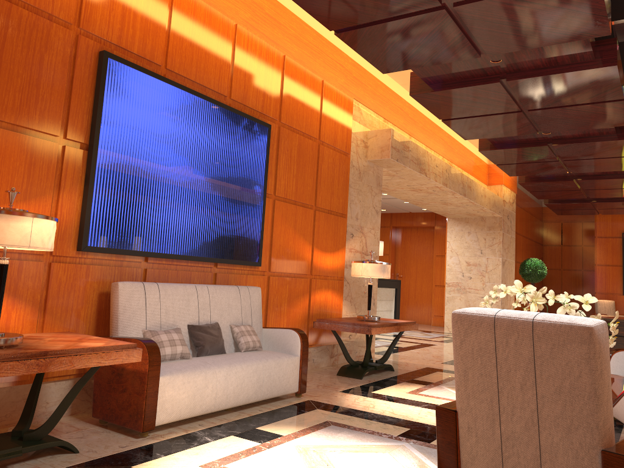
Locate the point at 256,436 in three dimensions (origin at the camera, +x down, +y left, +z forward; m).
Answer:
(1.46, 0.36, 3.52)

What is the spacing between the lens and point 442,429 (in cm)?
211

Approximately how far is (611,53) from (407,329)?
11.9 feet

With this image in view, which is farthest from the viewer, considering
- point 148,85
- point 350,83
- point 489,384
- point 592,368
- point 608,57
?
point 350,83

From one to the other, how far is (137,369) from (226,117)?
8.12 feet

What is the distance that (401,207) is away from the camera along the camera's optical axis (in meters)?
13.3

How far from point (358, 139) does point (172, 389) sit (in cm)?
468

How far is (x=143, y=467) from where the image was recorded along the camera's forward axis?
2.83 m

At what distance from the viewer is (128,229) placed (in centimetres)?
405

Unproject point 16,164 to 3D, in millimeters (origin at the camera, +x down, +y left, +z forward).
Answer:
(-300, 1863, 3407)

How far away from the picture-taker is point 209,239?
4773 millimetres

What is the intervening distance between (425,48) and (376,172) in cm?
285

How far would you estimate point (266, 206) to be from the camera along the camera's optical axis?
555cm

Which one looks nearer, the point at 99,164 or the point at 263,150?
the point at 99,164

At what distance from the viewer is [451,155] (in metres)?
10.5

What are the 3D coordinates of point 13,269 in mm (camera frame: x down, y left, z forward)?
(354, 1867, 3379)

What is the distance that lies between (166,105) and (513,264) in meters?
11.0

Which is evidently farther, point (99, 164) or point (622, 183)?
point (622, 183)

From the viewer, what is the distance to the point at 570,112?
6.70m

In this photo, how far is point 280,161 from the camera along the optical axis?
5.77m

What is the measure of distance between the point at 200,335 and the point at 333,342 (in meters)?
2.78

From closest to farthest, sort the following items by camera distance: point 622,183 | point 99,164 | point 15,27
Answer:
point 15,27
point 99,164
point 622,183
